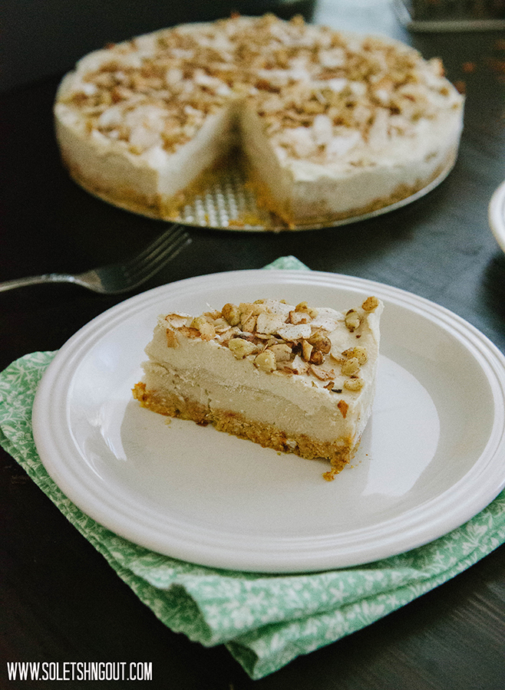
From the image, the width of the cake slice located at column 269, row 375 is estimated at 0.064 metres.
Lengthwise, the cake located at column 260, row 106 comes in at around 0.246 metres.
When the cake located at column 260, row 106 and the cake slice located at column 269, row 375 are compared by distance to the camera, the closer is the cake slice.
